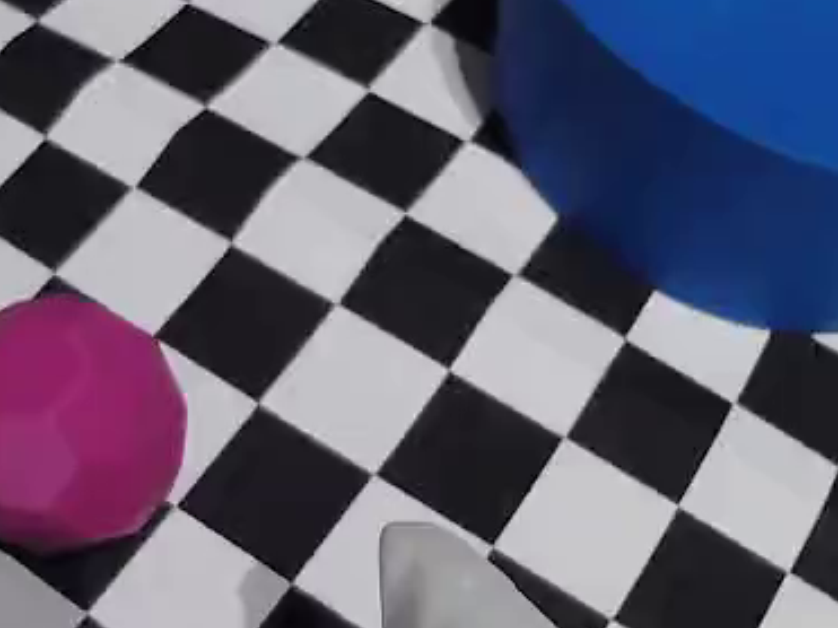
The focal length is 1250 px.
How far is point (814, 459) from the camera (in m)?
0.174
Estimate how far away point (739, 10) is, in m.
0.223
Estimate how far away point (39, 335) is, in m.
0.155
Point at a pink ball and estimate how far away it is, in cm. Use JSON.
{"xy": [64, 412], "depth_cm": 15.1}
